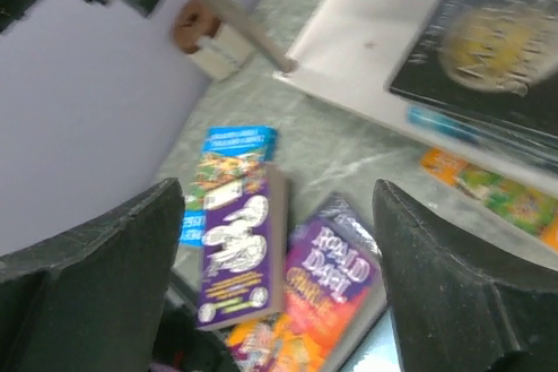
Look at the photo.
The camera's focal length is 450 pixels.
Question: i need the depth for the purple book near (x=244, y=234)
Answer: approximately 58.5 centimetres

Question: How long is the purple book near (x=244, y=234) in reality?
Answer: approximately 19.4 centimetres

